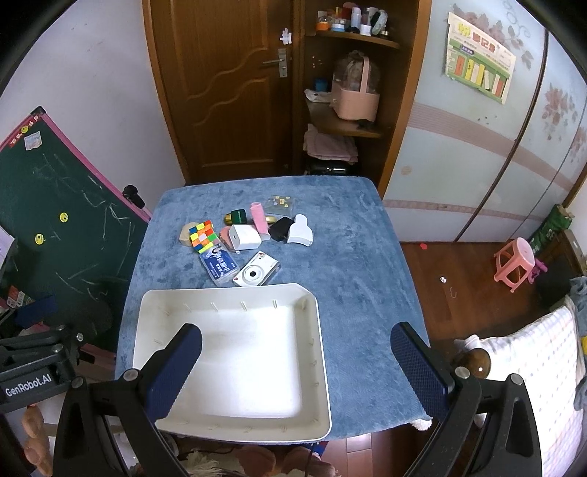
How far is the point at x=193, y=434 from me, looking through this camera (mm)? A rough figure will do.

about 208 mm

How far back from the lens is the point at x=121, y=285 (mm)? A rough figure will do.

about 539 mm

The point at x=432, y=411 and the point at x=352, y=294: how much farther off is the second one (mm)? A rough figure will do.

about 379 mm

